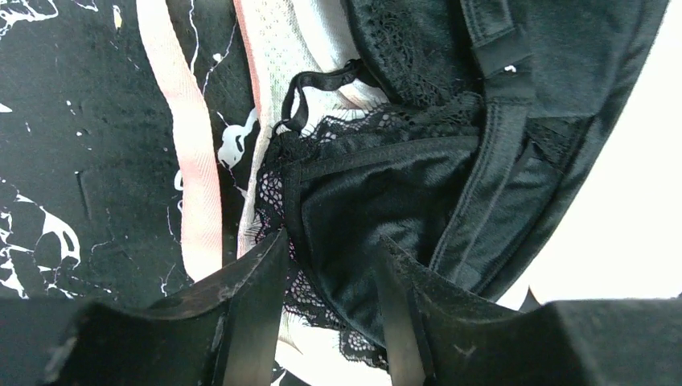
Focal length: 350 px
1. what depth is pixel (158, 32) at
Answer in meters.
around 0.132 m
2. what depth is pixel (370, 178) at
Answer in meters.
around 0.142 m
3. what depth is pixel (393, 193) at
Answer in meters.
around 0.147 m
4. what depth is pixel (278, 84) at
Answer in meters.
around 0.143 m
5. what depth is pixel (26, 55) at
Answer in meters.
around 0.126 m
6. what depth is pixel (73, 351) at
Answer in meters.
around 0.034 m
